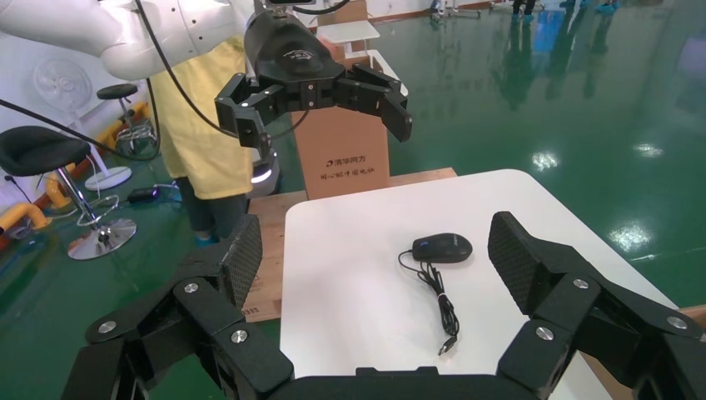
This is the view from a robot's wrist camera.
| pixel 484,317 z-depth | 46.9 centimetres |
| the carton at 345,153 depth from viewpoint | 121.9 centimetres |
| the black mouse at 441,247 distance from lens | 54.9 centimetres |
| depth order pixel 102,357 vs pixel 472,208 - farther | pixel 472,208 |
